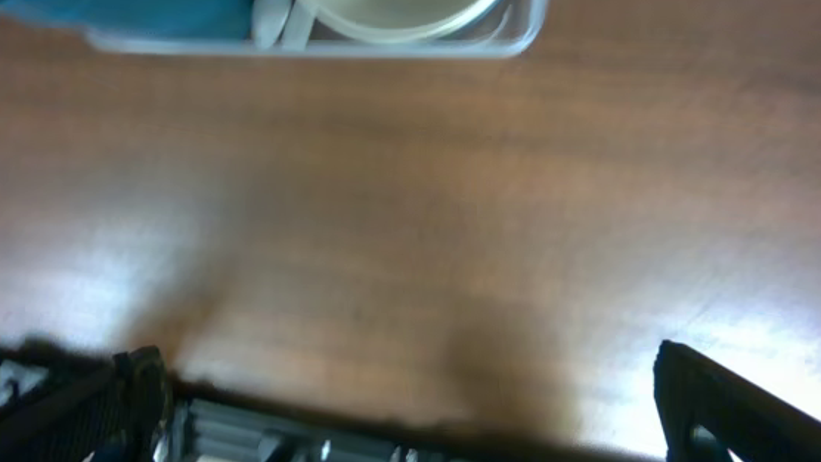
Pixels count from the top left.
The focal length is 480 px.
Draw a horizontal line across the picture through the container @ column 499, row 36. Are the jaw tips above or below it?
The jaw tips appear below the container @ column 499, row 36 in the picture.
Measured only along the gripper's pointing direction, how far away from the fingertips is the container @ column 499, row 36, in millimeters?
Around 303 mm forward.
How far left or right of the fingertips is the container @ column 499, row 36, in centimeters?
Approximately 7.3 cm right.
